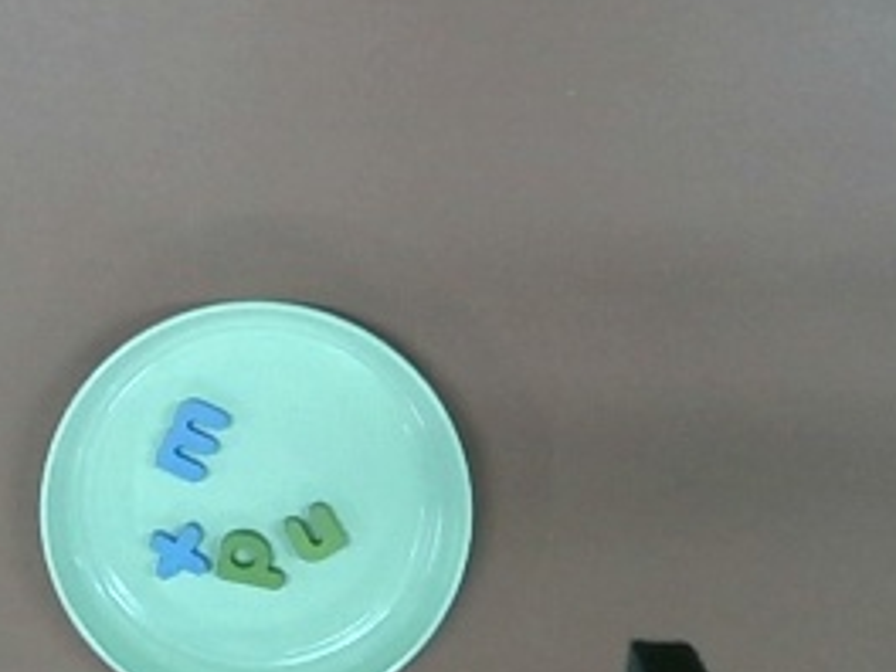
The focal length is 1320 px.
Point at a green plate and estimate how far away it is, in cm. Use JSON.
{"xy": [259, 507], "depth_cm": 62.8}
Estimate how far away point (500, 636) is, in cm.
63.9
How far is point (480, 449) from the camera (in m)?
0.63
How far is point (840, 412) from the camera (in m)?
0.63
